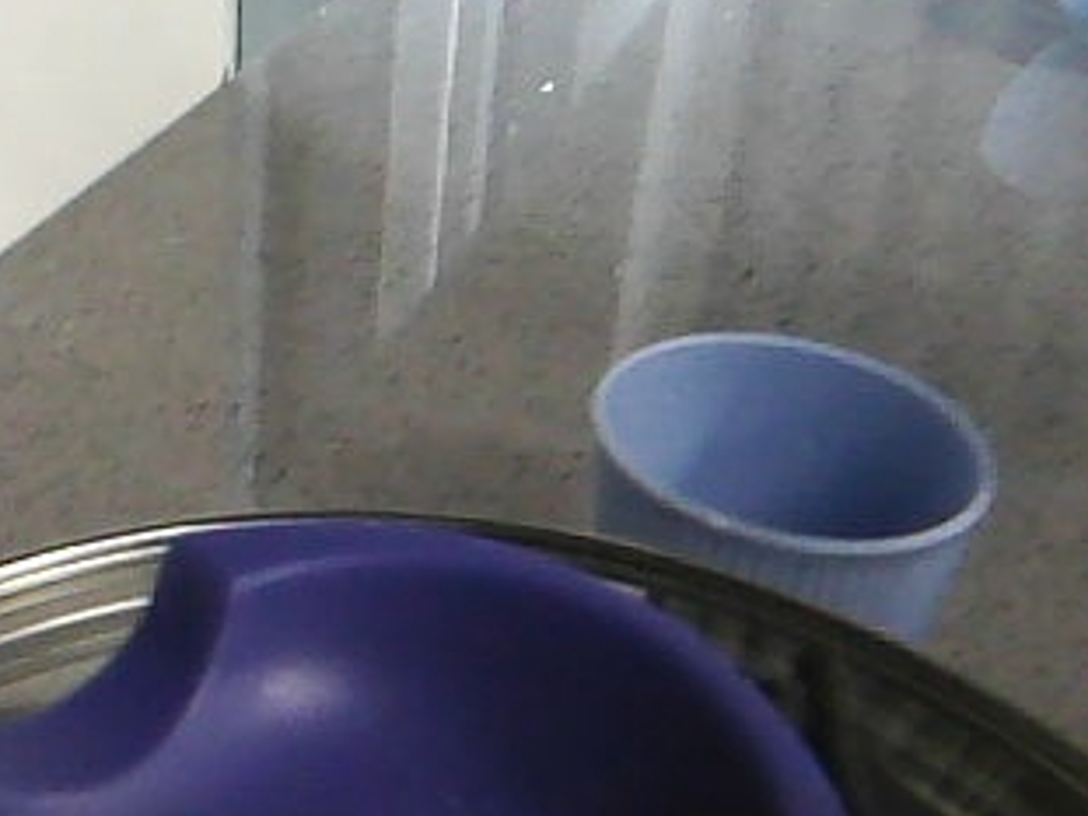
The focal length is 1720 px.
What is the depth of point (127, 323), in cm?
59.2
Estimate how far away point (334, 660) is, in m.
0.114
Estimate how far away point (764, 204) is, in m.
0.704
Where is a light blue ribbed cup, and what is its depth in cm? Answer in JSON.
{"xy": [781, 460], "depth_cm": 41.3}
